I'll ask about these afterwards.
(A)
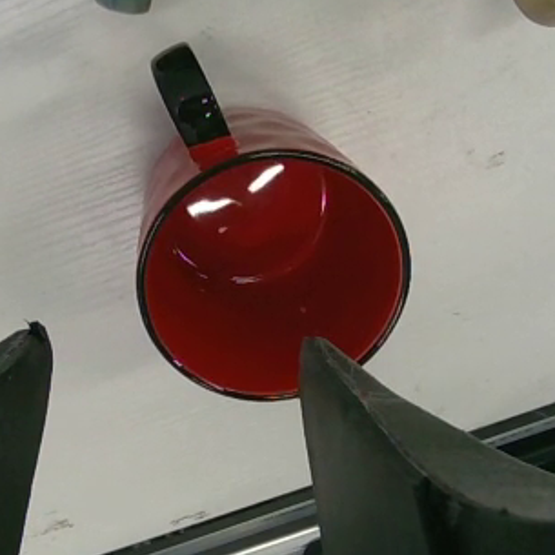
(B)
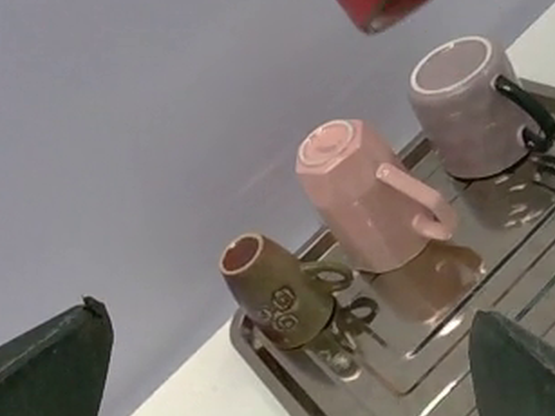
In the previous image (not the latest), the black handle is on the left.
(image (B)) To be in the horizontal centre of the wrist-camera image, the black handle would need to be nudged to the left.
